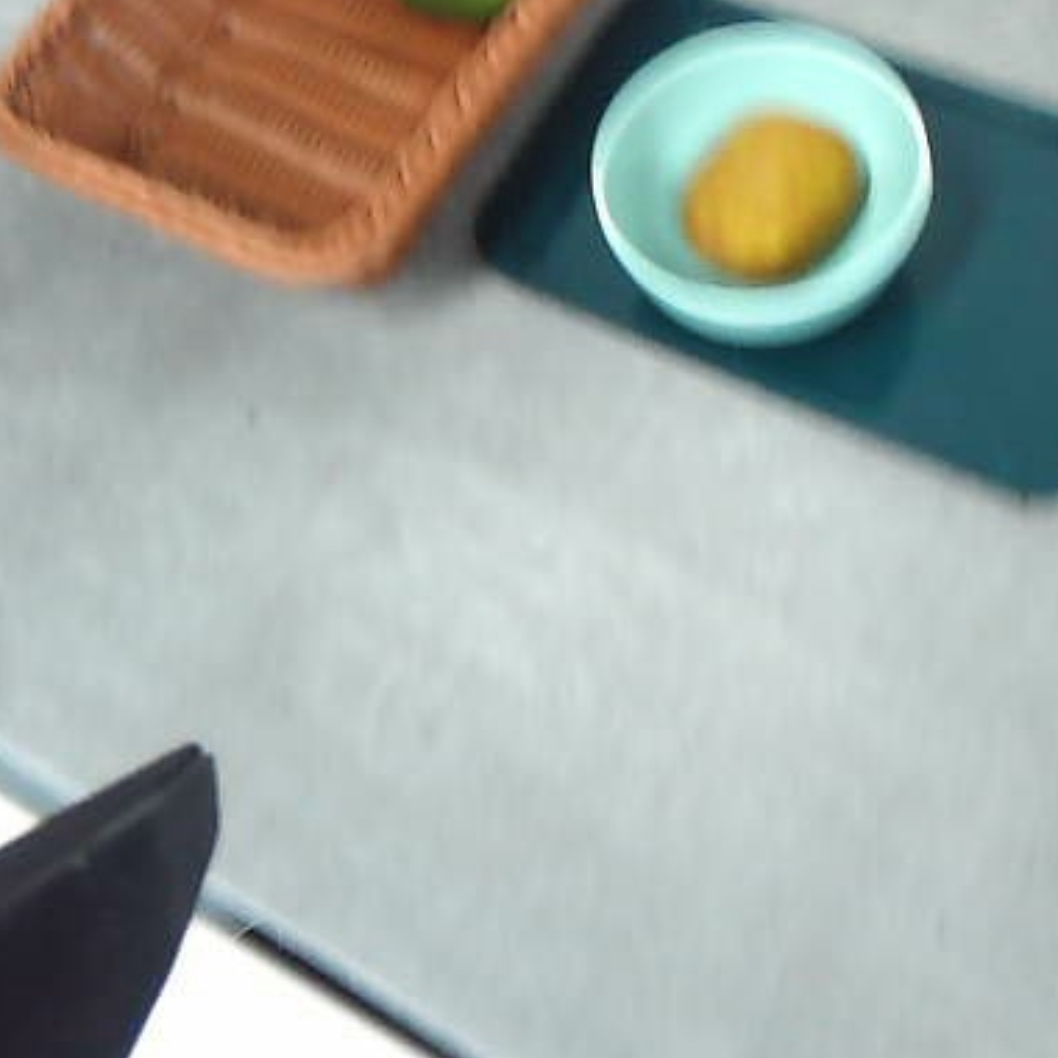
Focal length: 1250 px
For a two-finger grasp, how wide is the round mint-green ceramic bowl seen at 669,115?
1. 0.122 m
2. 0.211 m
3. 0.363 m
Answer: 1
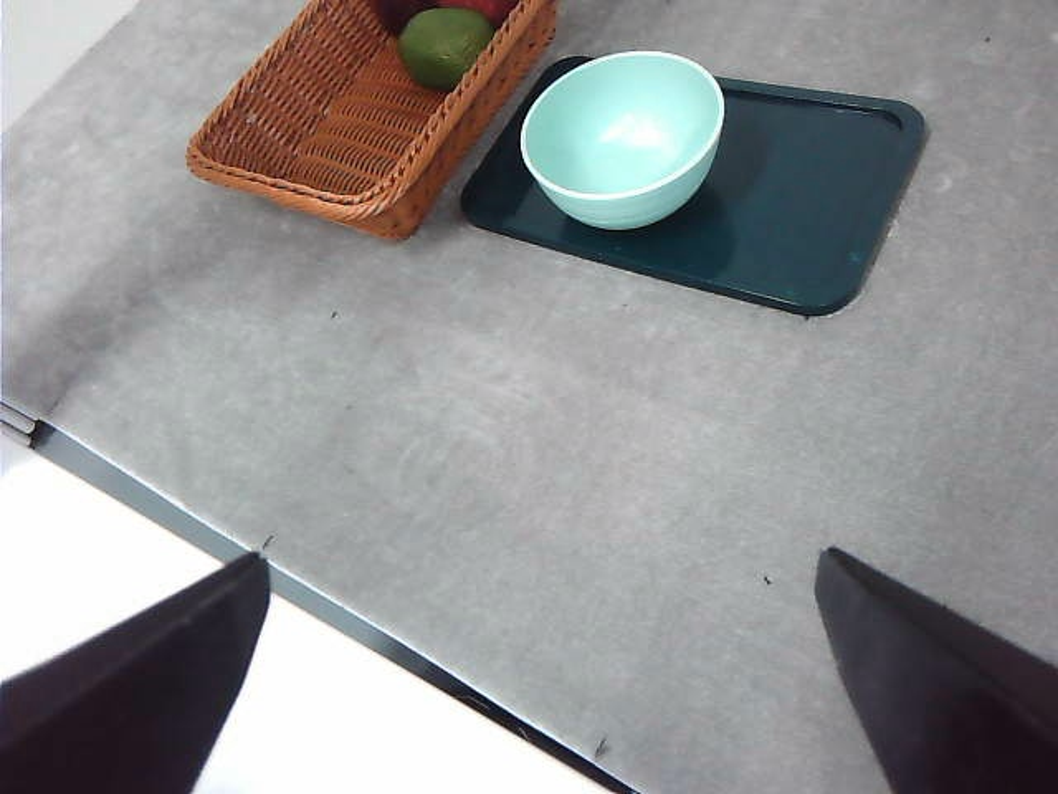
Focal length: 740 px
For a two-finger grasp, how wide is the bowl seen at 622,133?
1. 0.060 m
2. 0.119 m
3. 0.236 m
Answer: 2
